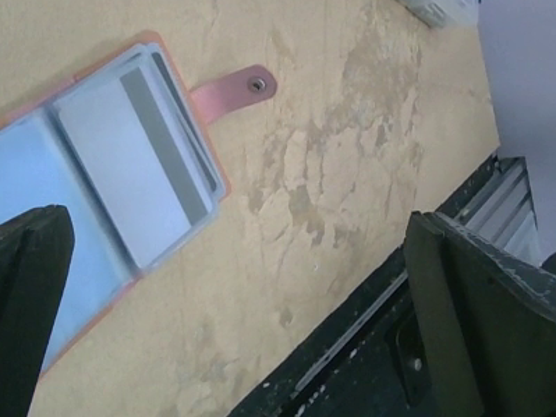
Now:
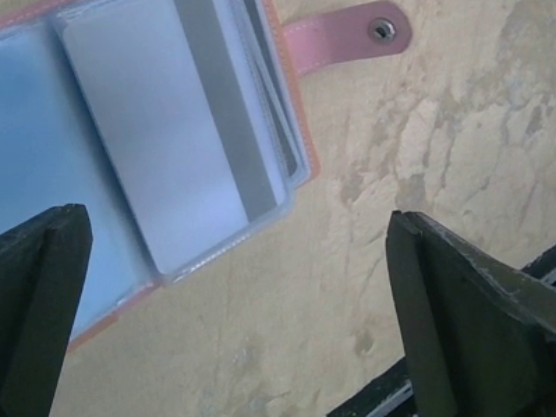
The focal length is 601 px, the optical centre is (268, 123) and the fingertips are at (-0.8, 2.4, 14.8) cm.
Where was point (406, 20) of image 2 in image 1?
[272, 76]
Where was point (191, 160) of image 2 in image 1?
[148, 188]
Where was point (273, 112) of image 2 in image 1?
[196, 151]
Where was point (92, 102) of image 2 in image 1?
[82, 157]
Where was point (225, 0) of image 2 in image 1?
[153, 80]
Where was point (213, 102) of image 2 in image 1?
[157, 149]
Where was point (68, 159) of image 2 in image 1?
[71, 195]
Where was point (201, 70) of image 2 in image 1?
[146, 128]
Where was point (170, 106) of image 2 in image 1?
[130, 154]
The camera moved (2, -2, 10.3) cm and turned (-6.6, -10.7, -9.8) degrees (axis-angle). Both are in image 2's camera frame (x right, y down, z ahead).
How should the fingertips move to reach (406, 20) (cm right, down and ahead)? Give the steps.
Match in image 1: (272, 76)
Lens distortion: small
Corrected for the turn = (272, 76) rotated by (6.6, 10.7, 9.8) degrees = (401, 15)
Shift in x = 401 - 406 = -5 px, too small to triangulate
Depth by eye ~ 21.6 cm
Right of the camera = (x - centre x) * depth / focal length = (406 - 268) * 21.6 / 601 = 5.0 cm
Down from the camera = (y - centre y) * depth / focal length = (20 - 123) * 21.6 / 601 = -3.7 cm
From the fingertips = (right, down, depth) - fingertips = (5.0, -3.7, 21.6) - (-0.8, 2.4, 14.8) = (5.8, -6.1, 6.8) cm
Between the fingers? no
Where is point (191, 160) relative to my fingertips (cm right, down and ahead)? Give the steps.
Match in image 1: (148, 188)
Lens distortion: small
Corrected for the turn = (148, 188) rotated by (6.6, 10.7, 9.8) degrees = (258, 107)
Shift in x = 258 - 191 = 67 px
Pixels from centre = 258 - 268 = -10 px
Depth = (focal length * move right - pixels from centre * move ahead) / shift = (601 * 2 - (-10) * 10.3) / 67 = (1202 - (-103)) / 67 = 1305 / 67 = 19.5 cm
Right of the camera = (x - centre x) * depth / focal length = (191 - 268) * 19.5 / 601 = -2.5 cm
Down from the camera = (y - centre y) * depth / focal length = (160 - 123) * 19.5 / 601 = 1.2 cm
From the fingertips = (right, down, depth) - fingertips = (-2.5, 1.2, 19.5) - (-0.8, 2.4, 14.8) = (-1.7, -1.2, 4.7) cm
Between the fingers? no
